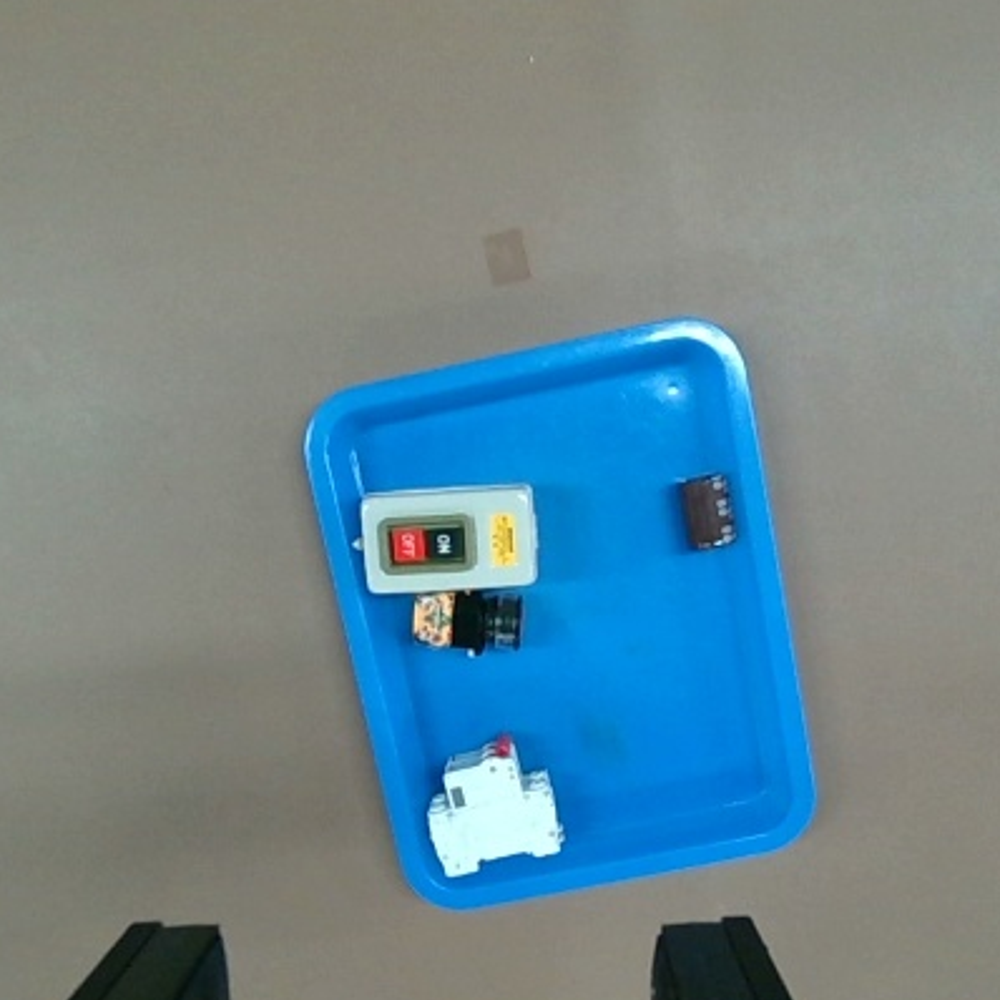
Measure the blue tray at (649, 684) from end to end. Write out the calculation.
True size ~ 32.7 cm
Edges: (513, 355), (618, 877)
Size in pixels = sqrt((618 - 513)**2 + (877 - 355)**2) = 532 px
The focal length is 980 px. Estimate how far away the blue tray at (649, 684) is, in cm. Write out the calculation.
Depth = focal length * true size / size in pixels = 980 * 32.7 / 532 = 60.2 cm
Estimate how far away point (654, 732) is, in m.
0.63
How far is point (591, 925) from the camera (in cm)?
65.1
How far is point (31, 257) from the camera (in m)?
0.59
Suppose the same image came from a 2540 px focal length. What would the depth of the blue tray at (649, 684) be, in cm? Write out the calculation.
Depth = focal length * true size / size in pixels = 2540 * 32.7 / 532 = 156.1 cm
